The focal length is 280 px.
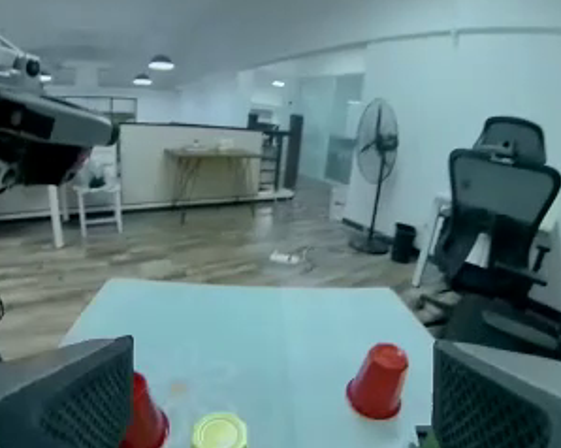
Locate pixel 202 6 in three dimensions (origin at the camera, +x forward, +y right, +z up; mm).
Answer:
(3706, -1235, 3431)

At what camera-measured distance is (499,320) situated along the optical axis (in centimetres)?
67.8

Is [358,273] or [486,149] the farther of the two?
[358,273]

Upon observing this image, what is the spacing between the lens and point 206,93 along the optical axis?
15.789 ft

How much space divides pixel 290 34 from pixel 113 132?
4.366 metres

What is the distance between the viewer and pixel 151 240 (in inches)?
95.11

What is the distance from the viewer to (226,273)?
2.044 metres

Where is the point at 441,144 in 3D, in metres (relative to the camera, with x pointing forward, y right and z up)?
(2.289, 1.442, 0.703)

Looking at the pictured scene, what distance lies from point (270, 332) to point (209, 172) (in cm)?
307.0

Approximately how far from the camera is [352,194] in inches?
126.51

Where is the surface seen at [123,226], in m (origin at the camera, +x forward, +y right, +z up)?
(2.597, -1.551, -0.039)

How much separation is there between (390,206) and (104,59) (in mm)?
5221

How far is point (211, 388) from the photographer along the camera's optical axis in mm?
326

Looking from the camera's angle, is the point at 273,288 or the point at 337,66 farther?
the point at 337,66

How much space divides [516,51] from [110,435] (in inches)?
110.34

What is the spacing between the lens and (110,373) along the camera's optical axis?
0.069 metres

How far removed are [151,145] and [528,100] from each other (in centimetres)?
347.9

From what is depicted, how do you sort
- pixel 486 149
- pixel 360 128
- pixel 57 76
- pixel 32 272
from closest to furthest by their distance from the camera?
pixel 486 149
pixel 32 272
pixel 360 128
pixel 57 76

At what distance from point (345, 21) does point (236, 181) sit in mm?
2403

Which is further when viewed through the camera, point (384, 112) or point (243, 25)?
point (243, 25)

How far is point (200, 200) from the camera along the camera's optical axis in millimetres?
3339

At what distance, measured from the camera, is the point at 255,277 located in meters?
2.038

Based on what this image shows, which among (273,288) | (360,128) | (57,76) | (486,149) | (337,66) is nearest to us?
(273,288)
